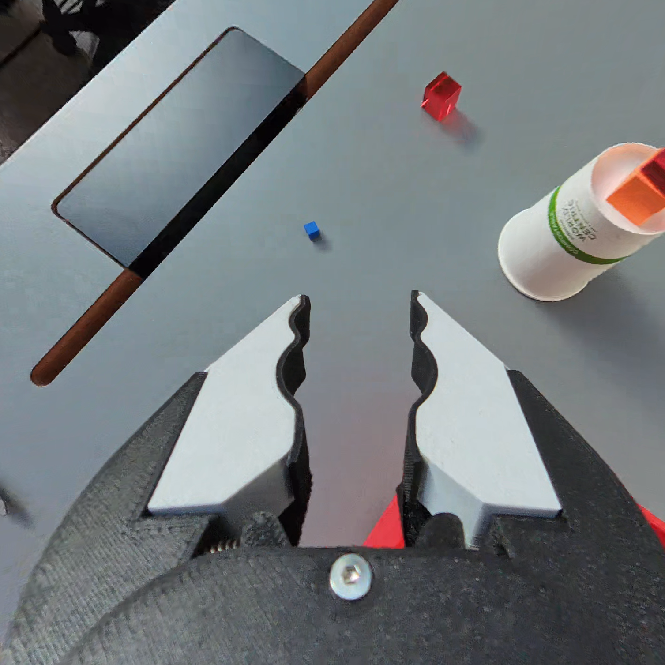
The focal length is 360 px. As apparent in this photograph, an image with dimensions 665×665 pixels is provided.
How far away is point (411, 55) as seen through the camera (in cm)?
35.0

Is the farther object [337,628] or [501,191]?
[501,191]

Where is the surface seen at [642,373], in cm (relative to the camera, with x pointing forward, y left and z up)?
(28.8, -27.2, -3.5)

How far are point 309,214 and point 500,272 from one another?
0.183m

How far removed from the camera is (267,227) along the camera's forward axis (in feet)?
1.083

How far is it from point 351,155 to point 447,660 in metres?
0.361

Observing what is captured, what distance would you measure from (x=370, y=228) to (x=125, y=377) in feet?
0.812

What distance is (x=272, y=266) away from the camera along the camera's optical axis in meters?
0.324

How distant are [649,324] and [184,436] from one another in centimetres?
38.2

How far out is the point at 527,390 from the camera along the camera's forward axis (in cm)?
8.3

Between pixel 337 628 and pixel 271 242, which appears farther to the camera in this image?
pixel 271 242

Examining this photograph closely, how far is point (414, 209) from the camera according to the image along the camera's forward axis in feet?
1.063

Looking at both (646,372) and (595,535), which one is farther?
(646,372)

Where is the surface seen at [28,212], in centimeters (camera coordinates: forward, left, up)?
(34.5, 27.2, 11.0)

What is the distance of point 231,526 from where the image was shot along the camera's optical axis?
67mm

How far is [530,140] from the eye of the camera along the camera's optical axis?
32.7 centimetres

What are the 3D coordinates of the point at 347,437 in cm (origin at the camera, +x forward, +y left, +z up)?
(29.7, -1.4, -8.7)

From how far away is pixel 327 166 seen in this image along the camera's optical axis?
336 mm

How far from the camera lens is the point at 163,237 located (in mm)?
340

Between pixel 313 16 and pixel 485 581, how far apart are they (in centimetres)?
48.0

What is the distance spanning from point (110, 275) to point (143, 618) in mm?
340
